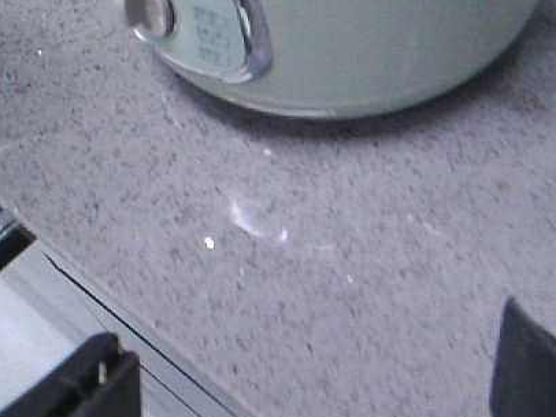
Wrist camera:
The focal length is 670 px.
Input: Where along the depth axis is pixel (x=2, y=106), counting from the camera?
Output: ~16.0 in
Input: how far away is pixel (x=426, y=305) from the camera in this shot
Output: ~12.4 in
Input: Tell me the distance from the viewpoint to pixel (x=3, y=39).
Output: ~17.2 in
